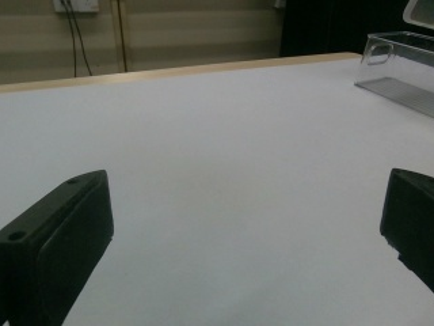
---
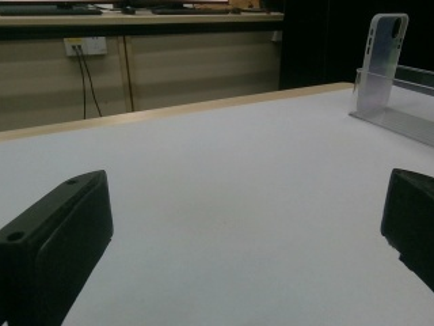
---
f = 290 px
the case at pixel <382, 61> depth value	441 mm
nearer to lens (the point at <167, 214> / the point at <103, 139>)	The point at <167, 214>
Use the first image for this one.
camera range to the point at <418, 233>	80 mm
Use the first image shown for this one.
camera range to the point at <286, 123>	327 mm
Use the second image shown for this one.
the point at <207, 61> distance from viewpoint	1625 mm
